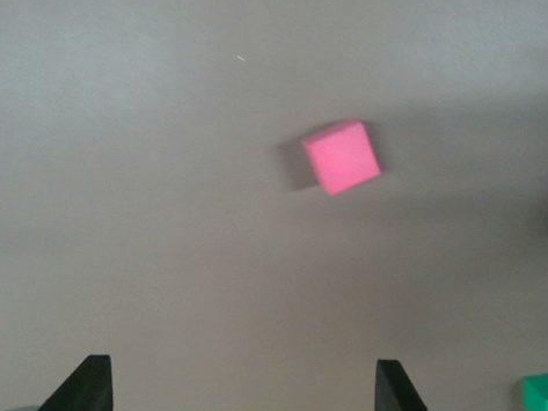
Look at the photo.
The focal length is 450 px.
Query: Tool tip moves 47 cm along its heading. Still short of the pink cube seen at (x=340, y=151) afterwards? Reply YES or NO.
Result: NO
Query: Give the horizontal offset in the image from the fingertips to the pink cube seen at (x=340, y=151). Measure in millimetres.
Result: Best guess: 80 mm to the right.
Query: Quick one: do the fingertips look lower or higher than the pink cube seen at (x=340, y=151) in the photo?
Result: The fingertips are lower in the photo.
